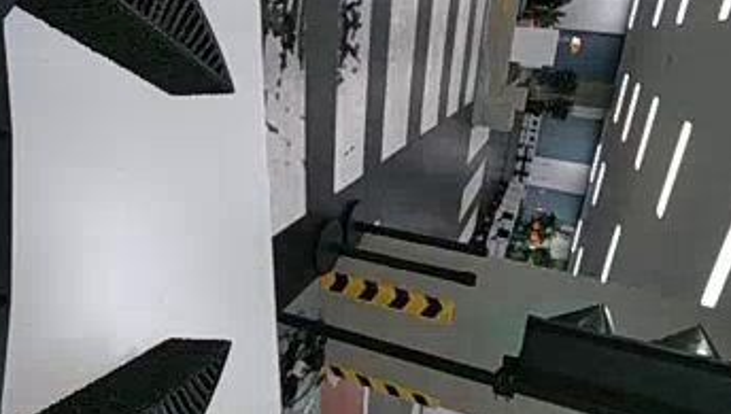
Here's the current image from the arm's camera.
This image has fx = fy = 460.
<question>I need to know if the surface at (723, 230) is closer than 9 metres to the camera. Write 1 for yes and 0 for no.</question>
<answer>1</answer>
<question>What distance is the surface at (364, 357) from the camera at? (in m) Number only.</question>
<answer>2.83</answer>
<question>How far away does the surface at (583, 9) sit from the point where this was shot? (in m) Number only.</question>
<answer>13.05</answer>
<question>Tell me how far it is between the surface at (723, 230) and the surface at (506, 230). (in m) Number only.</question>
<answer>6.40</answer>
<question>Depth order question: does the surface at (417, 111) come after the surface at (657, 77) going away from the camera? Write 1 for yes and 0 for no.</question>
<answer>0</answer>
